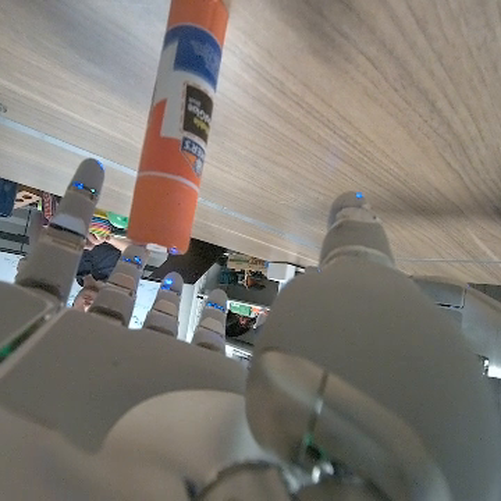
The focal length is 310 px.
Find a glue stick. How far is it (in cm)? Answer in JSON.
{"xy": [178, 118], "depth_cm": 12.5}
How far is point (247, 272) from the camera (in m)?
2.12
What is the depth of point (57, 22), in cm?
16.7
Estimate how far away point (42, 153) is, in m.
0.37
